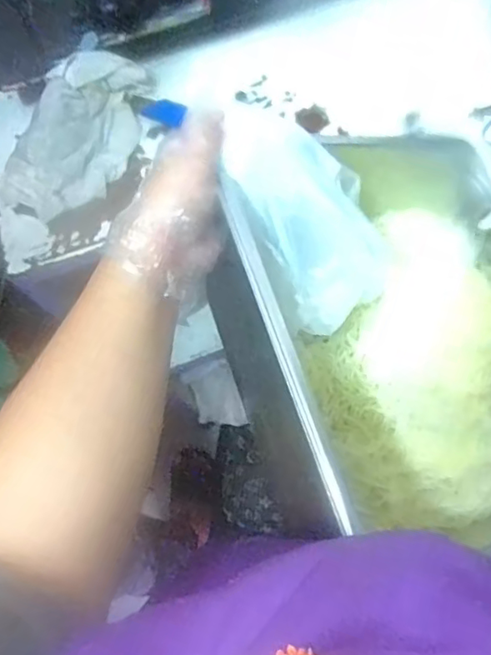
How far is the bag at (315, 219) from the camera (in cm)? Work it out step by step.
Endpoints: (226, 106), (340, 325)
Actual size ≈ 18.1 cm
Size in the image = √((340 − 226)² + (325 − 106)²) = 247 px
Focal length ≈ 580 px
Depth = focal length × actual size ÷ size in the image = 580 × 18.1 ÷ 247 = 42.5 cm
